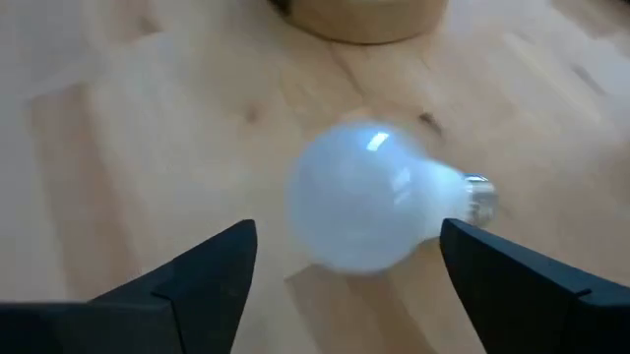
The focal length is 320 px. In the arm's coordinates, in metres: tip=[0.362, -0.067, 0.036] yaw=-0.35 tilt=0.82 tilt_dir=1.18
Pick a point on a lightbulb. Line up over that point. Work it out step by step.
Lightbulb: at (369, 212)
Going straight down, the gripper lands at: (345, 247)
Gap right in the image ≈ 0.009 m
Gap up in the image ≈ 0.012 m
Image right, in the arm's axes = (cos(yaw), sin(yaw)) = (cos(-0.35), sin(-0.35)) = (0.939, -0.343)
Image up, in the arm's axes = (-sin(yaw), cos(yaw)) = (0.343, 0.939)
Move = gap right × image right + gap up × image up = 0.009 × (0.939, -0.343) + 0.012 × (0.343, 0.939) = (0.013, 0.008) m
New position = tip + move = (0.362, -0.067) + (0.013, 0.008) = (0.375, -0.059) m
Length of the move = √(0.013² + 0.008²) = 0.015 m
Lined up to begin with (within 0.02 m)? 0.015 < 0.02, so yes
